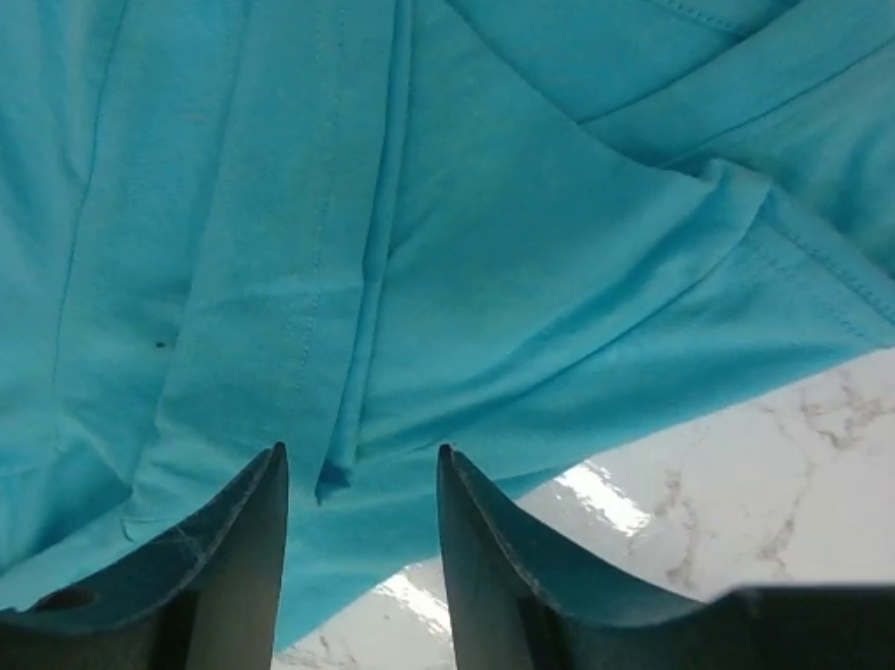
Current distance from fingertips to the cloth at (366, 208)?
a. 15.2 cm b. 3.5 cm c. 7.3 cm d. 31.6 cm
-> c
